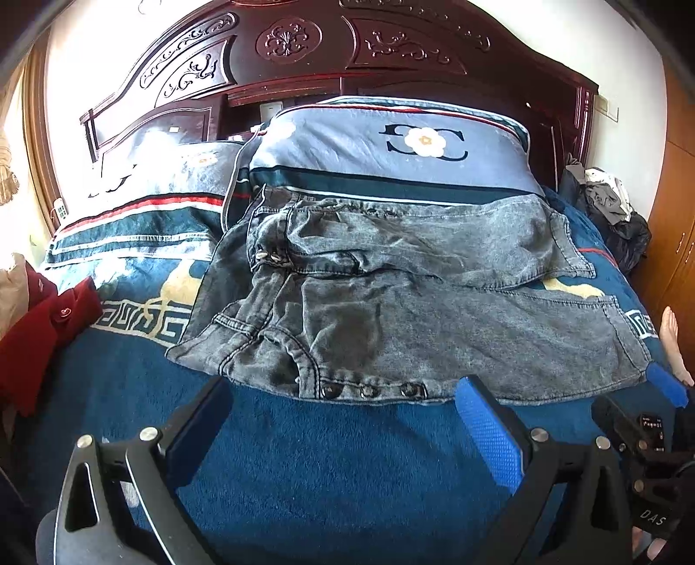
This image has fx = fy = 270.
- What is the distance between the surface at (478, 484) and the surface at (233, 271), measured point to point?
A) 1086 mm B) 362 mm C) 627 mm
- B
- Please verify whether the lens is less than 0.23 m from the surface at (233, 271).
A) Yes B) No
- B
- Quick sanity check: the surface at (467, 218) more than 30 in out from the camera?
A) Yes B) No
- B
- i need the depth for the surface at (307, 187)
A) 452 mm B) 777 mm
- A
